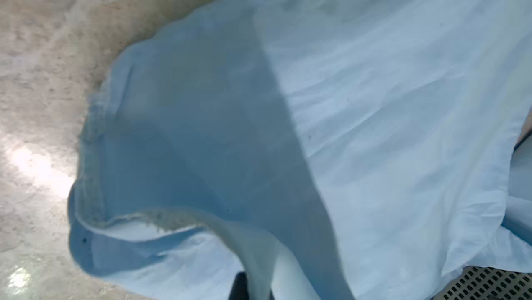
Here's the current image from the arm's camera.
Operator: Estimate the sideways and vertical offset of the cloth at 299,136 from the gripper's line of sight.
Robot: 1.1 inches right, 0.7 inches up.
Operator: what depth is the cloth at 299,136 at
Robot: 5.8 inches.
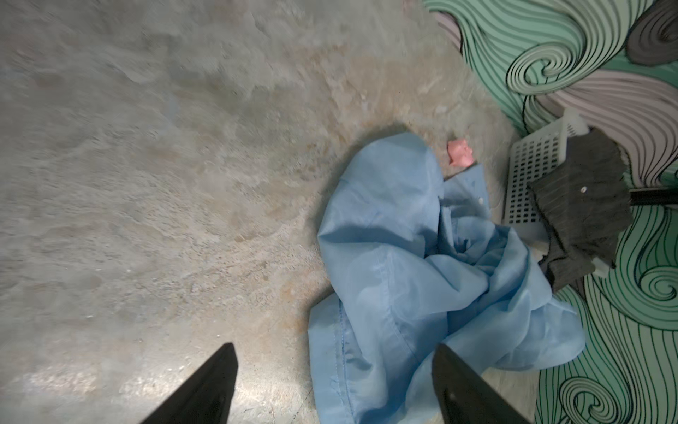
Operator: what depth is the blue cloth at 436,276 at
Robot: 10.0 inches.
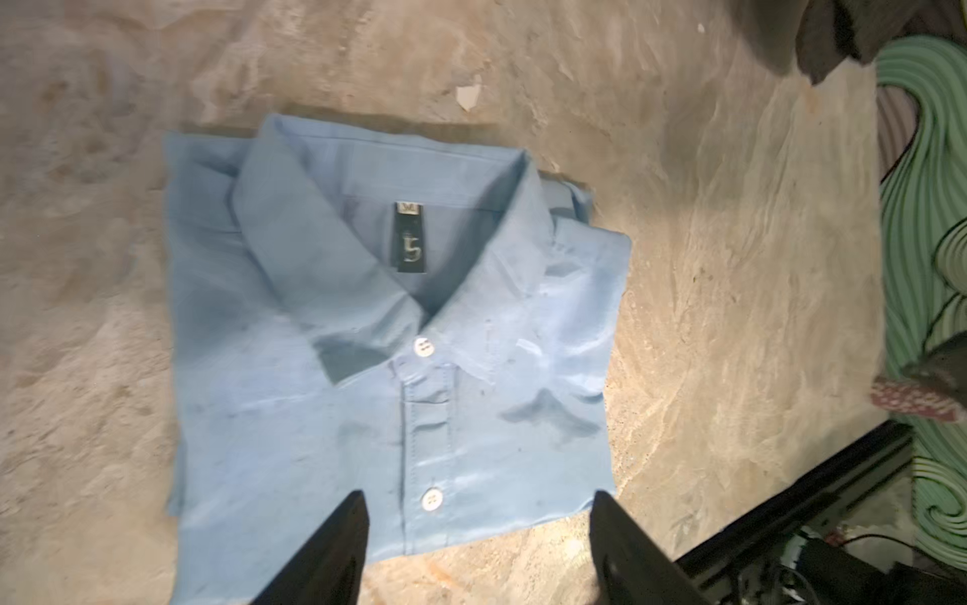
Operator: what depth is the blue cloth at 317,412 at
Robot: 7.1 inches.
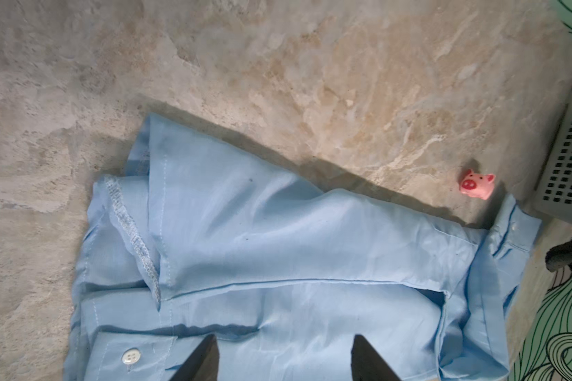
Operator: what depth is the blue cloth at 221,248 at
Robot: 7.4 inches.
